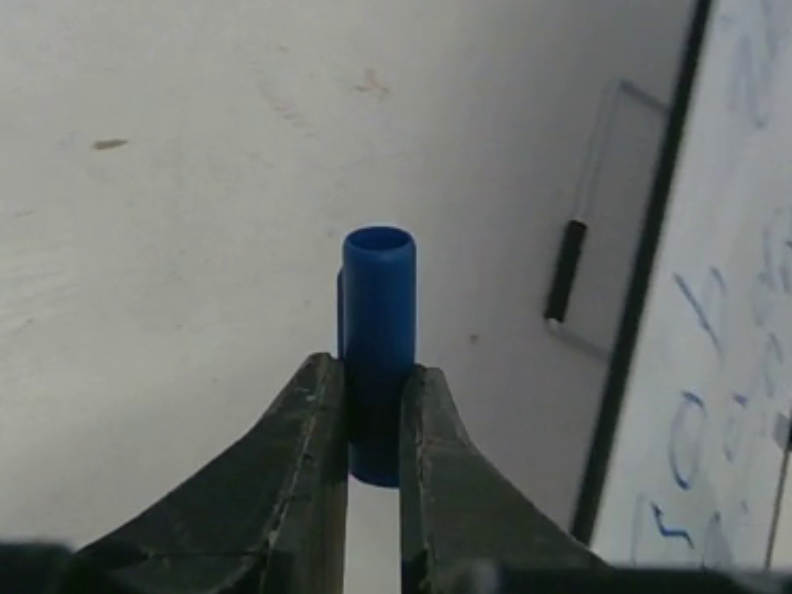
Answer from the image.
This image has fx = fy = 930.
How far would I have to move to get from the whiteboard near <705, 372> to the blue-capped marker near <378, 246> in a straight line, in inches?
8.4 in

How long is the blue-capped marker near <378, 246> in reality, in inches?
1.6 in

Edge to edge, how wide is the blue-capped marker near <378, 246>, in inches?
0.5 in

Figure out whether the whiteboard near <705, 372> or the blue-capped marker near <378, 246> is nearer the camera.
the blue-capped marker

